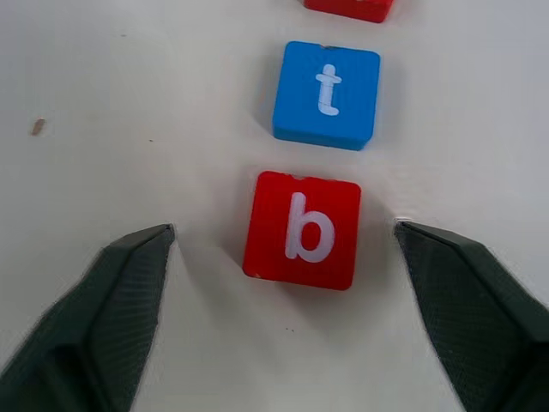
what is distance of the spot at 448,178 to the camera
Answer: Approximately 0.107 m.
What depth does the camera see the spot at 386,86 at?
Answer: Roughly 0.114 m from the viewpoint.
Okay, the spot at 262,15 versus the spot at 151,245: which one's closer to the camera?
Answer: The spot at 151,245.
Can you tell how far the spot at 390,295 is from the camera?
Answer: Roughly 0.098 m.
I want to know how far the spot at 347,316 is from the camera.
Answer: Around 0.098 m.
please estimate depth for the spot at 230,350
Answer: Close to 0.097 m.
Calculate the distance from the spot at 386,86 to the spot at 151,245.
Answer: I'd say 0.091 m.
